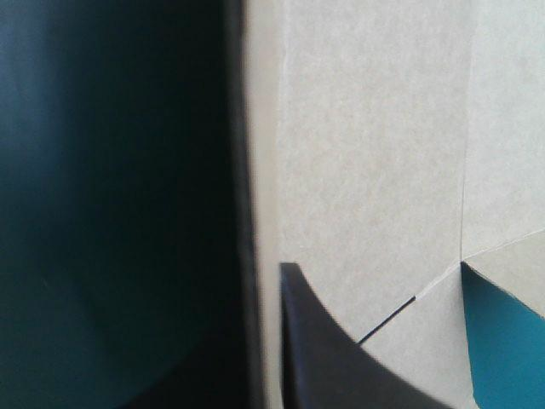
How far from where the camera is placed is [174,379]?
0.219 ft

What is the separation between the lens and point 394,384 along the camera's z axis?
6.4 centimetres

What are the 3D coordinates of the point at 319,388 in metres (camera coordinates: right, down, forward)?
(0.007, 0.030, 0.062)

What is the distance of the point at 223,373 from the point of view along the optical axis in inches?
2.66

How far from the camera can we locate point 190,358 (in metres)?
0.07

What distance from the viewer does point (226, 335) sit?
0.269 feet

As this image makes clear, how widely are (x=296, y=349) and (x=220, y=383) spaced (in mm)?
16

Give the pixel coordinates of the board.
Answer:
[375,153]

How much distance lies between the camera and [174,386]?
0.06 meters

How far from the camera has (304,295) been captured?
0.10 m

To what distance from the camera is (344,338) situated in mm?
79

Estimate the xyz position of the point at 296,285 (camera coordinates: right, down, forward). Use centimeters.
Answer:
(0.7, 2.4, 10.0)
